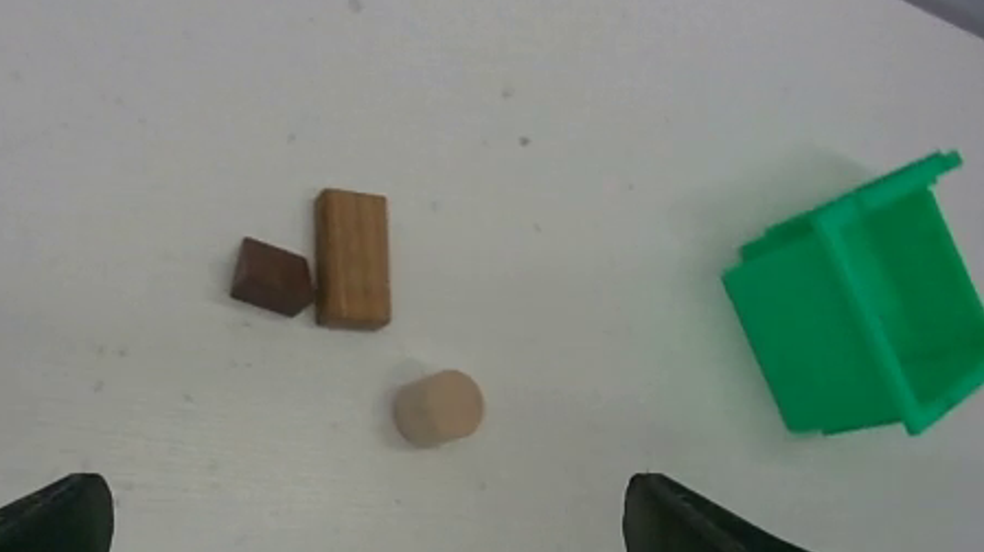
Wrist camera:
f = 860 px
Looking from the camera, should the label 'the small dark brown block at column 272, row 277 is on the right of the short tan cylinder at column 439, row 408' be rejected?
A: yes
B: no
A: yes
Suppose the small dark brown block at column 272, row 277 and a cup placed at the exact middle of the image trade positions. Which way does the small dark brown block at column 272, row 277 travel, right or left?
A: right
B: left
A: right
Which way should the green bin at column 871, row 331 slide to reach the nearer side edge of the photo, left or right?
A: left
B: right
B: right
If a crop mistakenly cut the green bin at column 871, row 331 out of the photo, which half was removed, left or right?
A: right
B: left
A: right
